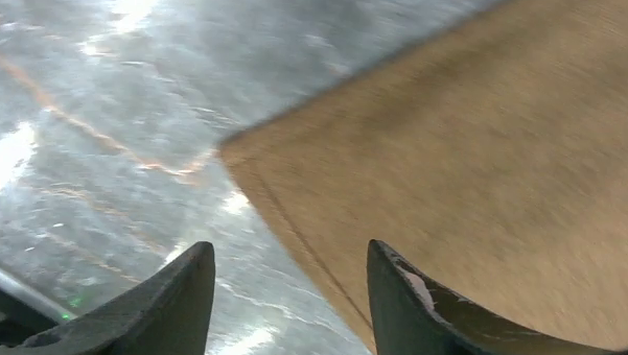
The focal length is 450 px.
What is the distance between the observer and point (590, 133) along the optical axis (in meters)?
0.184

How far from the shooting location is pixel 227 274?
21.4 centimetres

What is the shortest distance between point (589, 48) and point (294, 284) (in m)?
0.156

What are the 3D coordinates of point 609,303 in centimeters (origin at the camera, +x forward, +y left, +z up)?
(23.1, -15.0, -6.4)

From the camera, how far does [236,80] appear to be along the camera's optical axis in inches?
6.62

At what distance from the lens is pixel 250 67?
0.166 metres

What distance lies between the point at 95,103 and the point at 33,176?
47 millimetres

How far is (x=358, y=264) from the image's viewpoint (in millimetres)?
213

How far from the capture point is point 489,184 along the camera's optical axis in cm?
19.4

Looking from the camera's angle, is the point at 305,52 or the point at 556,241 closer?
the point at 305,52

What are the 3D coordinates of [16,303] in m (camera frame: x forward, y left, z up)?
(0.220, 0.152, -0.064)

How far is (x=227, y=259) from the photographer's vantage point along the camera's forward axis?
0.210 m

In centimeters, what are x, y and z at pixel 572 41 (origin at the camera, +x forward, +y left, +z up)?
(16.5, -9.1, 4.8)

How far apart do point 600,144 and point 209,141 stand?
6.18 inches

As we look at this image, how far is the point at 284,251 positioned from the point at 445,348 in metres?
0.142

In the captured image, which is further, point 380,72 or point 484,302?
point 484,302

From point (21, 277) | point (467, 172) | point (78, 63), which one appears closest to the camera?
point (78, 63)

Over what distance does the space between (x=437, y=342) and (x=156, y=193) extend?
0.482 ft

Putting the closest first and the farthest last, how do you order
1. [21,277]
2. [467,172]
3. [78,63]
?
[78,63], [467,172], [21,277]

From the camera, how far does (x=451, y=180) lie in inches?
7.57

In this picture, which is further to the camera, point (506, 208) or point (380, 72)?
point (506, 208)

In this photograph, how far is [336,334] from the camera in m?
0.237

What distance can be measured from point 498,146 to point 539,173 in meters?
0.024
